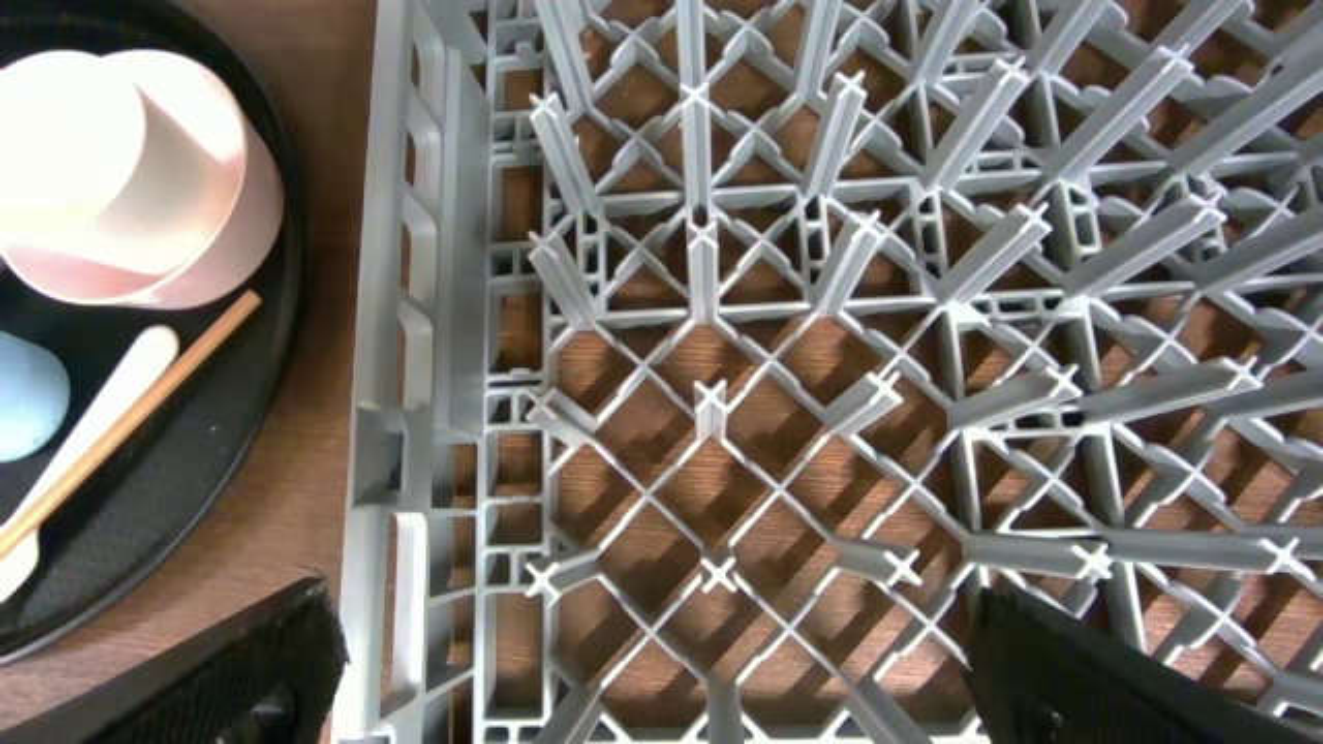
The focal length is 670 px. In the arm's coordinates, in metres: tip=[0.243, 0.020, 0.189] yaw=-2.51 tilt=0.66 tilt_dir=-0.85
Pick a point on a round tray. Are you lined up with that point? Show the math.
Round tray: pixel (112, 534)
Spot straight below the gripper: (688, 558)
Gap right in the picture ≈ -0.265 m
Gap up in the picture ≈ 0.008 m
Picture right, in the arm's axes = (cos(yaw), sin(yaw)) = (cos(-2.51), sin(-2.51)) = (-0.807, -0.590)
Picture up, in the arm's axes = (-sin(yaw), cos(yaw)) = (0.590, -0.807)
Move = gap right * picture right + gap up * picture up = -0.265 * (-0.807, -0.590) + 0.008 * (0.590, -0.807) = (0.219, 0.150) m
Goal = tip + move = (0.243, 0.020) + (0.219, 0.150) = (0.462, 0.170) m
Length of the move = sqrt(0.219^2 + 0.150^2) = 0.265 m
Lined up (within 0.02 m)? 0.265 >= 0.02, so no
